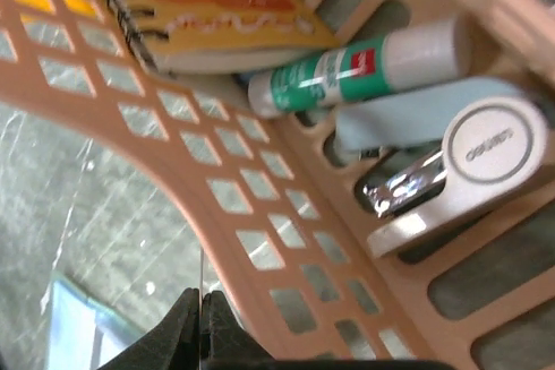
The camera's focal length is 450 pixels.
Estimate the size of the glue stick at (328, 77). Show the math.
True size ~ 8.5 cm
Endpoints: (248, 96), (470, 44)
Size in the image = sqrt((470 - 248)**2 + (96 - 44)**2) = 228 px
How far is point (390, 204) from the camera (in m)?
0.158
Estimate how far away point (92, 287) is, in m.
0.331
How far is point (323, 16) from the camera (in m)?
0.190
